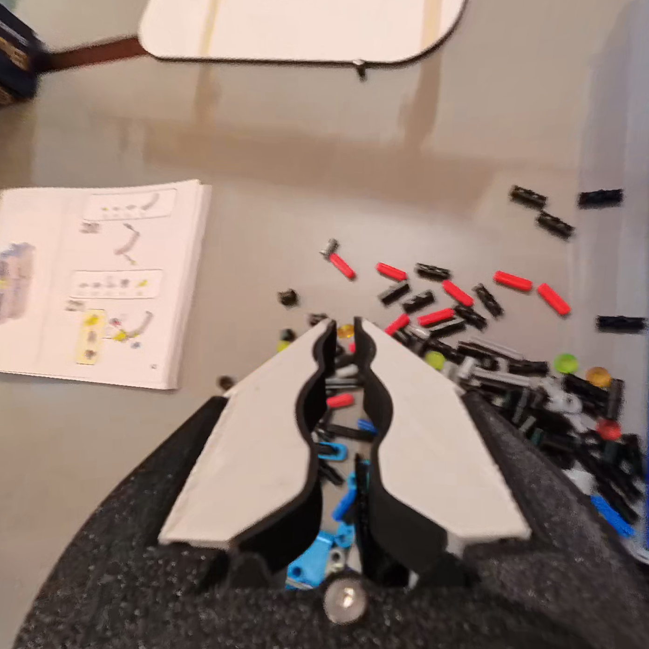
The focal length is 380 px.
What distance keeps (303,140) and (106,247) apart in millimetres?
144

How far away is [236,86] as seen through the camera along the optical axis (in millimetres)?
259

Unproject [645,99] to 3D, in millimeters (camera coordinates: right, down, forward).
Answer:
(140, -95, 163)

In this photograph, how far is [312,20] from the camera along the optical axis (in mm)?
242

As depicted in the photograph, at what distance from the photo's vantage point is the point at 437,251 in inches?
7.14

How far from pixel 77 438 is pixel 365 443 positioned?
183 mm

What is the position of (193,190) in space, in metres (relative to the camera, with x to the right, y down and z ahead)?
(-0.078, -0.079, 0.247)

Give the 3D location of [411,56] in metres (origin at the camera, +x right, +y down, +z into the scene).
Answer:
(0.047, -0.138, 0.209)

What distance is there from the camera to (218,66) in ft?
0.883

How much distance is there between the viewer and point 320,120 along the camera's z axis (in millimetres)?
227

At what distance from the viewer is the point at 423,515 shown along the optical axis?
2.45 inches

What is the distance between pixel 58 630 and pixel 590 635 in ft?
0.240

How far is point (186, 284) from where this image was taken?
0.232 m

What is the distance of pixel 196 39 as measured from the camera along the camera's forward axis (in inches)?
10.93

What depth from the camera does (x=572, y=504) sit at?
0.062 m

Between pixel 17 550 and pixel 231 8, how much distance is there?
1.209 feet

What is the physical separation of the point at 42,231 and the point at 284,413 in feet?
0.883
